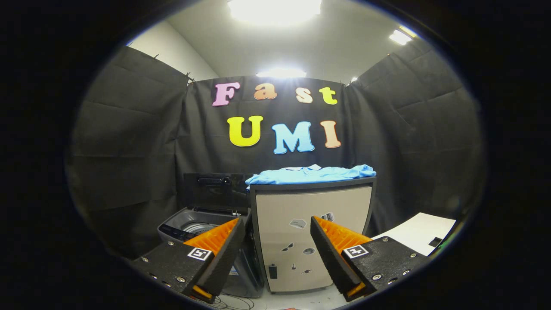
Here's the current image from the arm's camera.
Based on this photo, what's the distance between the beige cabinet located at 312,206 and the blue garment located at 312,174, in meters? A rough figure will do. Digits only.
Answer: 0.14
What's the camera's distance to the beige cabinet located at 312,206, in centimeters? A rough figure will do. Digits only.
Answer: 35
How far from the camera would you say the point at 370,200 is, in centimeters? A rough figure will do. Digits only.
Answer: 36
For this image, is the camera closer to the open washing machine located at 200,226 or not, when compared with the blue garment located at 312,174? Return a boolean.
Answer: False
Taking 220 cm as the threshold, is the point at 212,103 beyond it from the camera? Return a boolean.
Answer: False
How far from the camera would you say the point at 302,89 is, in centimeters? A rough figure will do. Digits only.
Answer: 130
